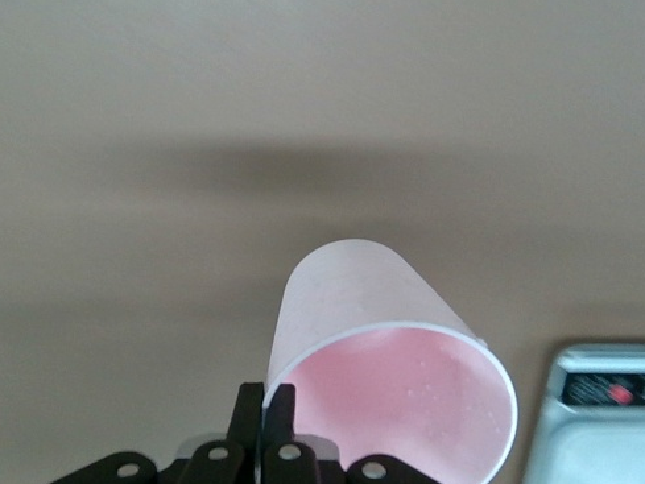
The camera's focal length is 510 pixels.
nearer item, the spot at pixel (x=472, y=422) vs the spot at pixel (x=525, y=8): spot at pixel (x=472, y=422)
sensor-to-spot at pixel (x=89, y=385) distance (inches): 13.5
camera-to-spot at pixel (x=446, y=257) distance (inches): 13.5
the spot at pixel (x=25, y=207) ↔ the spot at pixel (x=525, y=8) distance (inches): 12.5
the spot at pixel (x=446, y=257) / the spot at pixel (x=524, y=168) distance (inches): 2.9
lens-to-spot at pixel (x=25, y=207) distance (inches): 11.7
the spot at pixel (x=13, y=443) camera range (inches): 13.8
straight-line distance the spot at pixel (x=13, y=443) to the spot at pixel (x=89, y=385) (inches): 2.9
